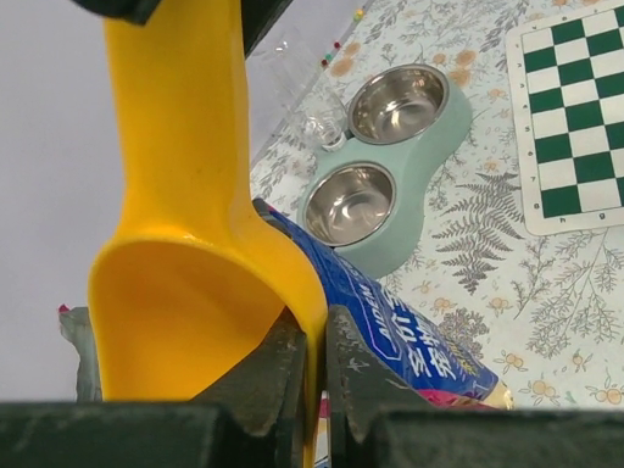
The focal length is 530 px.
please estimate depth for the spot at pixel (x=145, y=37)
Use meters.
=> That's 0.093 meters.
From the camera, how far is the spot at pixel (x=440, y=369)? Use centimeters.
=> It's roughly 29.1 centimeters from the lens.
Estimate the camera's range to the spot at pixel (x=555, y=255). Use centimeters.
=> Depth: 52.9 centimeters.
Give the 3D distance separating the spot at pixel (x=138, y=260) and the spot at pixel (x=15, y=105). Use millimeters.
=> Around 558 millimeters, point to point.
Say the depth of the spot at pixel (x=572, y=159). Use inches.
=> Roughly 22.7 inches from the viewpoint.
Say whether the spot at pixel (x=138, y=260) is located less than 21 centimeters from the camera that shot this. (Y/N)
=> Y
